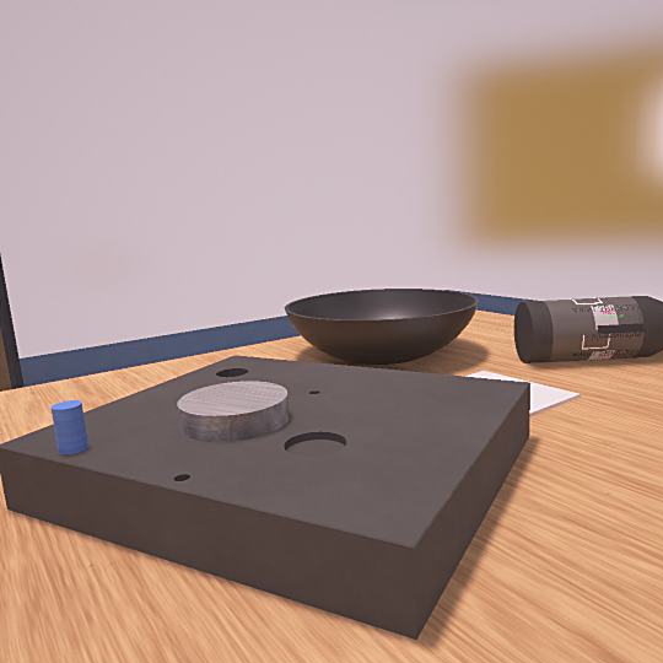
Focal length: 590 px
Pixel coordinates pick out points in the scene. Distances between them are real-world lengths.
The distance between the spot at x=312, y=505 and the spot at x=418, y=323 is 256 mm.
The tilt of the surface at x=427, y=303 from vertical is 28 deg.
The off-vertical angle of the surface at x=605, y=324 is 19 deg.
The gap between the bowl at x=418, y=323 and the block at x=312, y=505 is 64 mm.
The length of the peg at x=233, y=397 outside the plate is 12 mm.
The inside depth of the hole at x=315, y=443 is 4 mm.
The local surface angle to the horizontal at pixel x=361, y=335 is 62 deg.
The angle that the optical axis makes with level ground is 12 deg.
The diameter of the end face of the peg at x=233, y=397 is 51 mm.
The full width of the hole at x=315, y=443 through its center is 27 mm.
